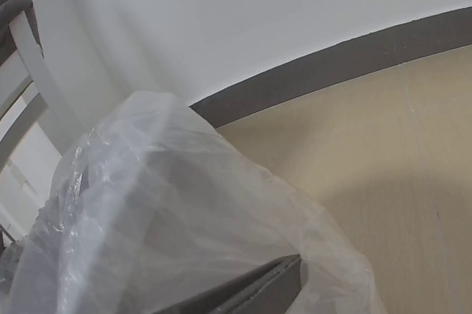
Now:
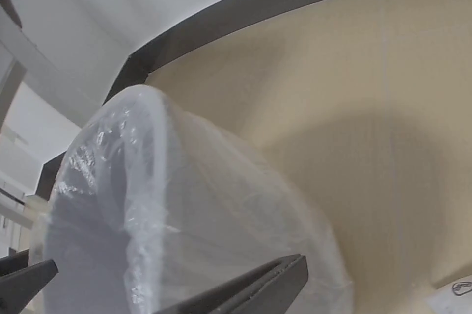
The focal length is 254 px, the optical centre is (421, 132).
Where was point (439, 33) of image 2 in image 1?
[467, 98]
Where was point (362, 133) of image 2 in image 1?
[400, 203]
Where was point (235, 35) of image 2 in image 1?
[257, 115]
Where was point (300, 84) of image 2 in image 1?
[327, 158]
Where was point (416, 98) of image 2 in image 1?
[455, 162]
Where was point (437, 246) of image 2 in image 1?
out of view
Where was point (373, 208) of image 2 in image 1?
[422, 286]
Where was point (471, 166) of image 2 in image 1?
out of view
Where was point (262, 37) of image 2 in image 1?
[286, 116]
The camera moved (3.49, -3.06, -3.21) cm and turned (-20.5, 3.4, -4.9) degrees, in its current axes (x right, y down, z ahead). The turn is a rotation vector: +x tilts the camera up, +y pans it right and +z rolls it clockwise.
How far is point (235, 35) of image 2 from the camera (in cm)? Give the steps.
Same point in image 1: (257, 115)
Lens distortion: too large to triangulate
Depth ≈ 53.8 cm
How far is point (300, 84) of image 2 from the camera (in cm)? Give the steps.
Same point in image 1: (327, 158)
Lens distortion: too large to triangulate
Depth ≈ 41.8 cm
